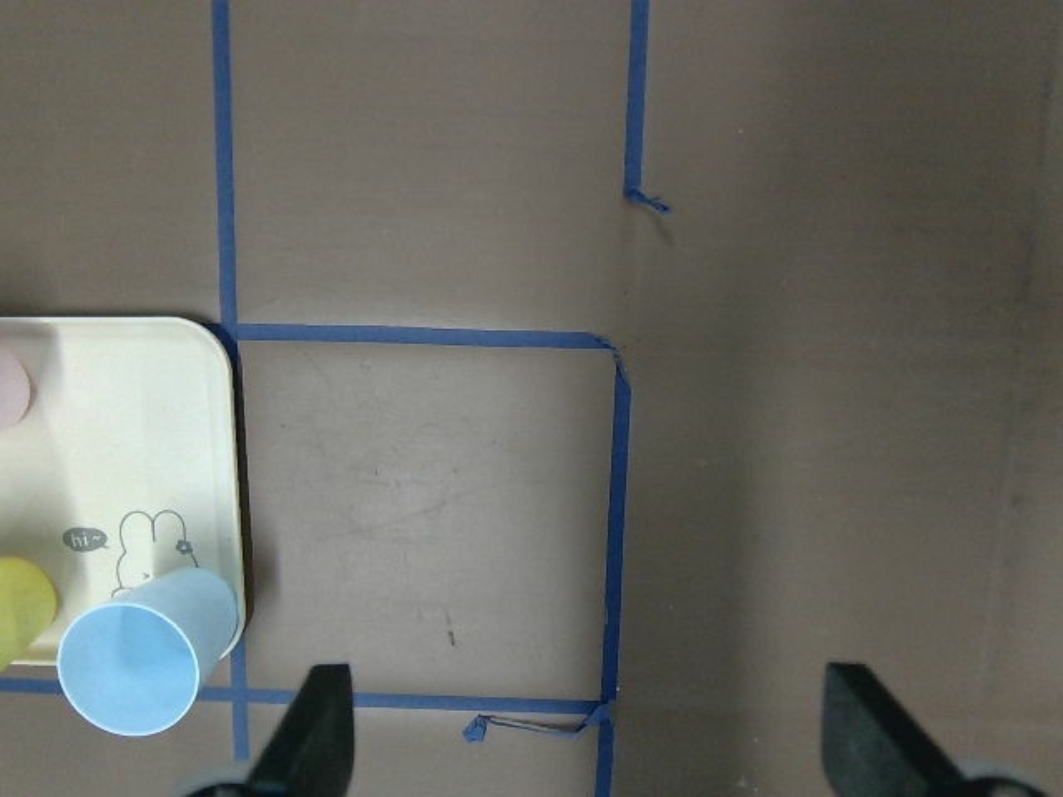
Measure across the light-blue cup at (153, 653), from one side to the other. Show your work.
Actual size ~ 7.4 cm
Edges: (125, 592), (182, 715)
Size in pixels = sqrt((182 - 125)**2 + (715 - 592)**2) = 136 px
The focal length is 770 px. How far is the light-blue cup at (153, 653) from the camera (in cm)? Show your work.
Distance = focal length * actual size / size in pixels = 770 * 7.4 / 136 = 41.9 cm
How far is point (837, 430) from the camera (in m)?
0.47
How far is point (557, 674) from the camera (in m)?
0.49
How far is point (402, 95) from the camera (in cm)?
44.0
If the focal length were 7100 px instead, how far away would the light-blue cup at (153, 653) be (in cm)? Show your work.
Distance = focal length * actual size / size in pixels = 7100 * 7.4 / 136 = 386.3 cm
